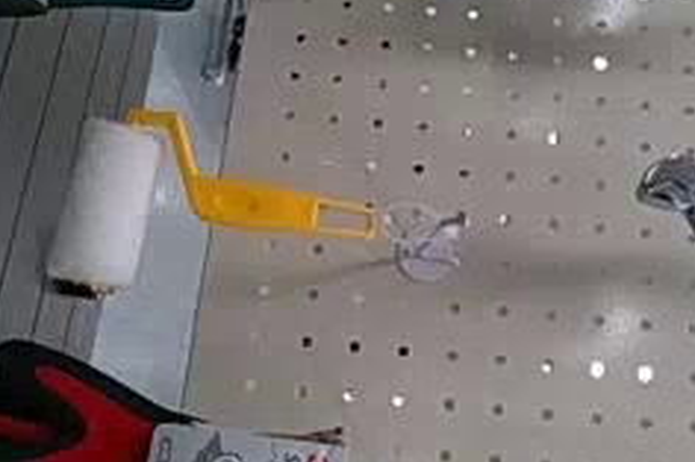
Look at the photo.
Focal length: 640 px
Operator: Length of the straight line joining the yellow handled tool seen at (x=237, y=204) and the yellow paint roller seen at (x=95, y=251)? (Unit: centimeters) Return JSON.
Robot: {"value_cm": 7.0}
